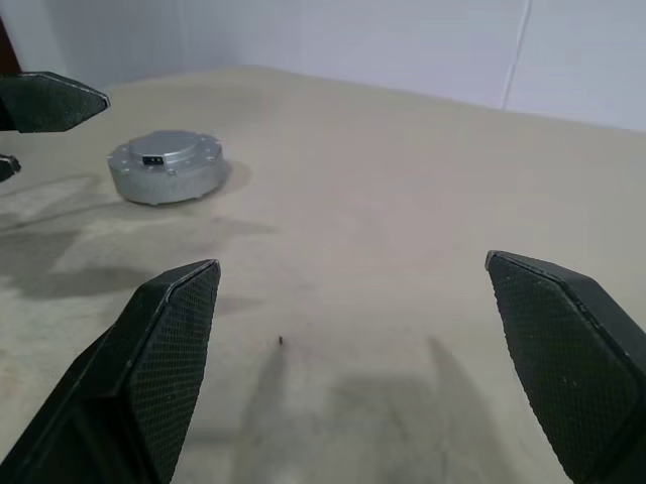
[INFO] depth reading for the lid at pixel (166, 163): 30.5 centimeters.
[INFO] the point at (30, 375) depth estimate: 18.5 centimeters.
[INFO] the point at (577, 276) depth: 7.6 centimeters.
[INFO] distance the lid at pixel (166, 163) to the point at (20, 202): 13.2 centimeters.
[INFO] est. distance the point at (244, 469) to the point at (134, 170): 23.0 centimeters.
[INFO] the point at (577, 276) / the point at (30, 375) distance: 22.2 centimeters.
